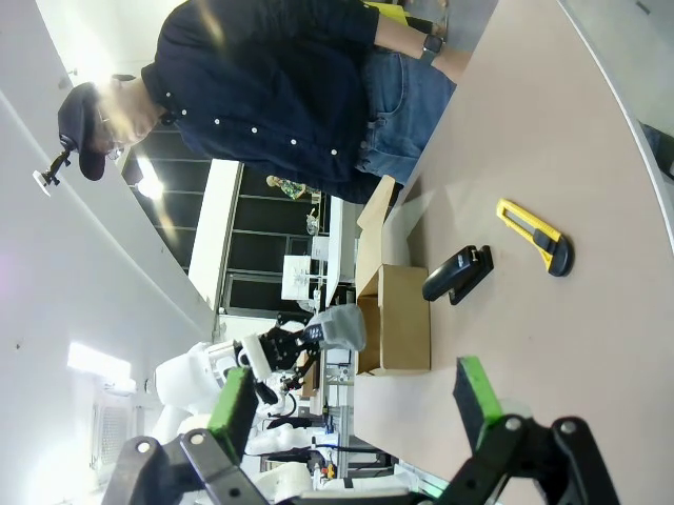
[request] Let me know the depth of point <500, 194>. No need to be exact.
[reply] The camera is separated from point <500, 194> by 425 mm.
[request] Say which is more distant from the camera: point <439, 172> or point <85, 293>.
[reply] Looking at point <439, 172> and point <85, 293>, the one further back is point <85, 293>.
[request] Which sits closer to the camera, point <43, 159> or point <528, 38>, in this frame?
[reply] Between point <43, 159> and point <528, 38>, the one more in the foreground is point <528, 38>.
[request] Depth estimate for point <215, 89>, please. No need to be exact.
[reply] Seen from the camera, point <215, 89> lies at a depth of 709 mm.
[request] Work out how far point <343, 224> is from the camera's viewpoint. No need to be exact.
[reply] Point <343, 224> is at a depth of 2155 mm.
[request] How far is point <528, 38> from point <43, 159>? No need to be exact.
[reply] distance from point <528, 38> to point <43, 159> is roughly 2529 mm
